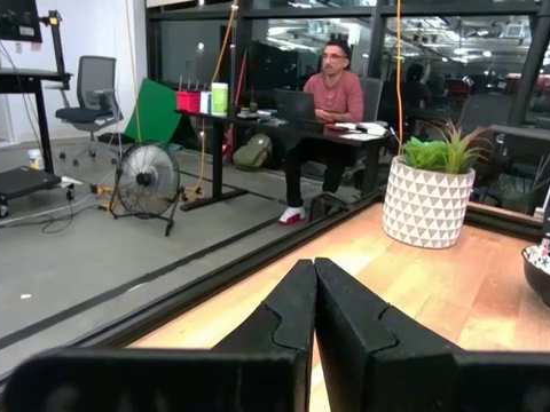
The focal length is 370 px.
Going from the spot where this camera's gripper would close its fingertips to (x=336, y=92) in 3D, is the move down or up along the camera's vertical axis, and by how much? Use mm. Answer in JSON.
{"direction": "up", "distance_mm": 727}

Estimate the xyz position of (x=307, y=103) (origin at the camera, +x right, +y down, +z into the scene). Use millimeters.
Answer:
(205, -639, 2318)

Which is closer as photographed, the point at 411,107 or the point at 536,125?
the point at 536,125

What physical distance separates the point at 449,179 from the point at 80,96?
3583 millimetres

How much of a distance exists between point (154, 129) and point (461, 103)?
2.774 meters

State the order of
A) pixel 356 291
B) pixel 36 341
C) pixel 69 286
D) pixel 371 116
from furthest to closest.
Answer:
pixel 371 116, pixel 69 286, pixel 36 341, pixel 356 291

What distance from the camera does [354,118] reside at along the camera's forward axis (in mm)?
2348

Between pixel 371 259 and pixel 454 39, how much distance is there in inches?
125.61

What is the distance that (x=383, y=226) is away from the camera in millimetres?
660

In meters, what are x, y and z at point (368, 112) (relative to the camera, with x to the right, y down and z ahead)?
(0.613, -0.611, 2.427)

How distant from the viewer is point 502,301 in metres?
0.461

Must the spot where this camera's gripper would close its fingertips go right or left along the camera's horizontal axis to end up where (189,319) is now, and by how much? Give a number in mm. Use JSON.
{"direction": "left", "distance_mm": 99}

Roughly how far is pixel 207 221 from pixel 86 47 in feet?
8.180

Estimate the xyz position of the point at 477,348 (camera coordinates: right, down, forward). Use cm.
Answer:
(20.8, 14.7, 37.3)

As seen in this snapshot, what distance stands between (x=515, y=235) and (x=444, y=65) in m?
2.904

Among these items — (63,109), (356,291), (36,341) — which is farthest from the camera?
(63,109)

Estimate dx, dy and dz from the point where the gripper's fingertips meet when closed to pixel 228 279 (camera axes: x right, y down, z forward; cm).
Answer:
(-6.7, 6.8, 33.3)

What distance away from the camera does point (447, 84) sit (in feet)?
10.260

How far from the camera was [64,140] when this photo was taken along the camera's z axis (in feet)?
12.987

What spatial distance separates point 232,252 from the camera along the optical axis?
2299mm

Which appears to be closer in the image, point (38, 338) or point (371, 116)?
point (38, 338)

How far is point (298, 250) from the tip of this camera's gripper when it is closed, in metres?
0.452

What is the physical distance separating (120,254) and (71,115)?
1795 millimetres

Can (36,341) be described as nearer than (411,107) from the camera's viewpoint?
Yes

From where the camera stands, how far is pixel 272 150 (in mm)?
3543

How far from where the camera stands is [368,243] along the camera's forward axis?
60.3 cm

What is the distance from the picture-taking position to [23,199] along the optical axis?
282.8cm
